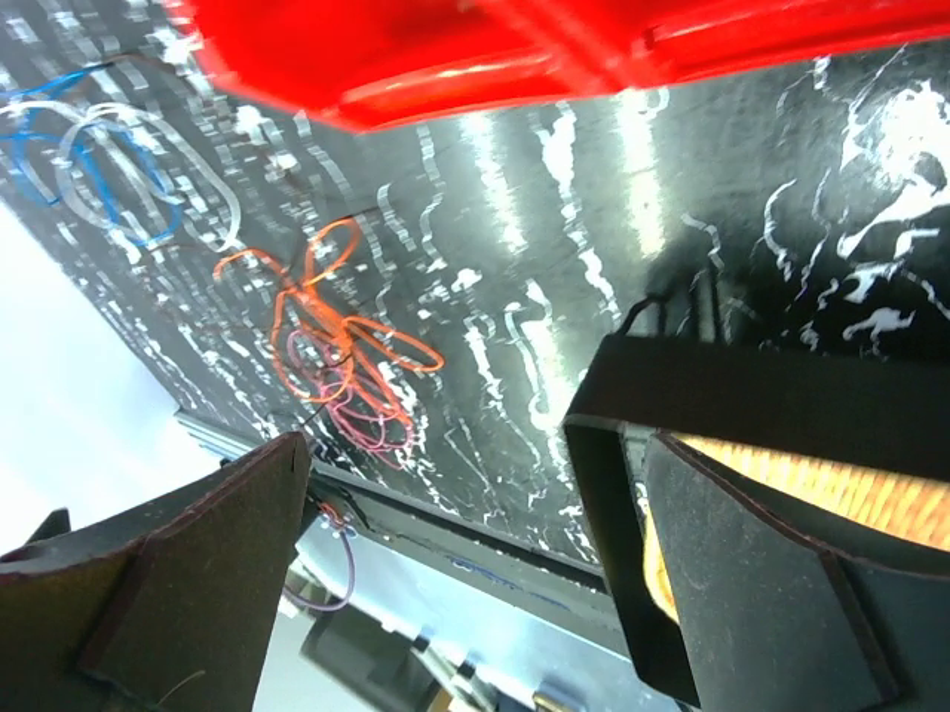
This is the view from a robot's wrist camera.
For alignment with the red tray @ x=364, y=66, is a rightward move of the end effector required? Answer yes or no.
no
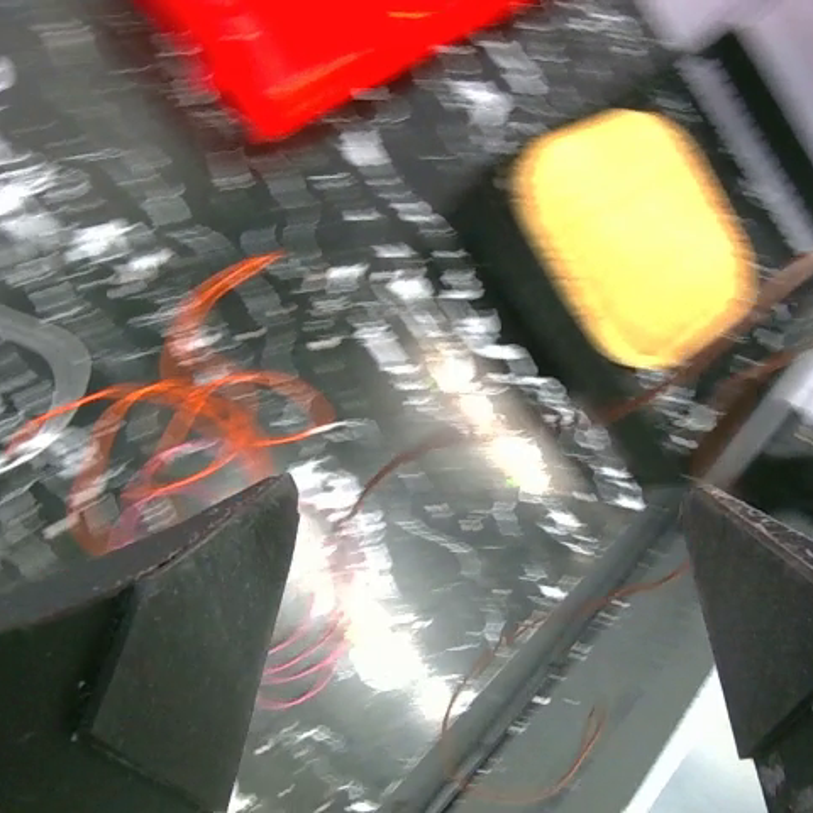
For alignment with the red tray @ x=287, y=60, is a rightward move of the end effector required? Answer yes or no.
no
